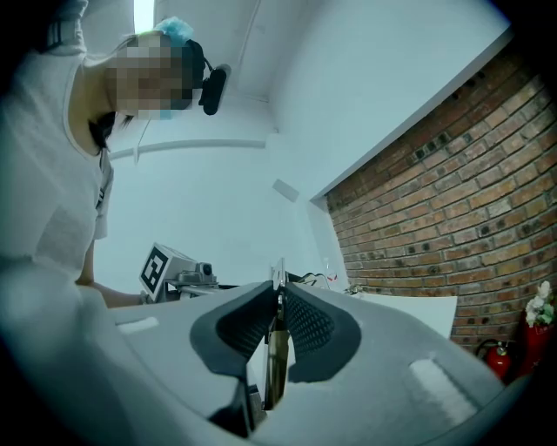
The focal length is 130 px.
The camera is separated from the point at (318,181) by 86.9cm.
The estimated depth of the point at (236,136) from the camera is 110.6cm.
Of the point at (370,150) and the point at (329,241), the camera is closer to the point at (370,150).
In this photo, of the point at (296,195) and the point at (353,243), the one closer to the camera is the point at (353,243).
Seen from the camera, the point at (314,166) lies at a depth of 87.7cm.
